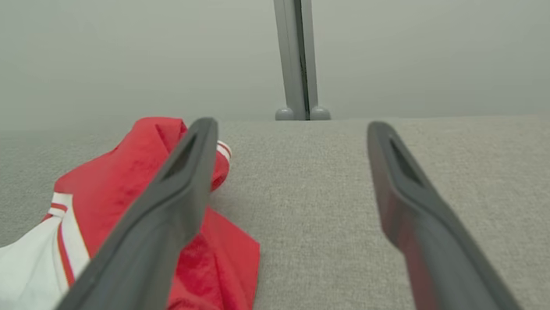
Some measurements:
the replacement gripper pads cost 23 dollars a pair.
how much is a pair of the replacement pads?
23 dollars

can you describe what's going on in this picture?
two dark grey gripper fingers reach out over a flat, speckled grey surface. a crumpled red and white piece of clothing lies on the left, partly behind one finger. in the back there's a pale wall or panel with a grey metal post in front of it.

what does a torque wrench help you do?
it lets you tighten a bolt or nut to a specific amount of torque.

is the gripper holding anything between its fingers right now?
no, nothing is held between them

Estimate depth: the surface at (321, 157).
14.5 inches.

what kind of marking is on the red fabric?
white stripes

